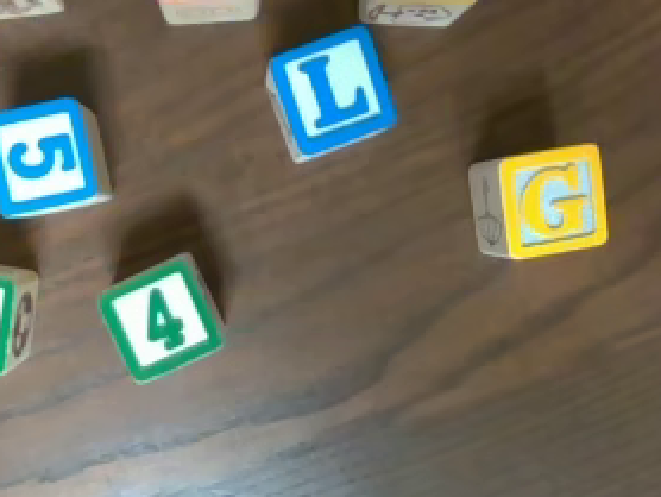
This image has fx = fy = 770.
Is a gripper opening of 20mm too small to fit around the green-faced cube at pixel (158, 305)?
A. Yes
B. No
A.
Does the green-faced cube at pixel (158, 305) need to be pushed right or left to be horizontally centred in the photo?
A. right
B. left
A.
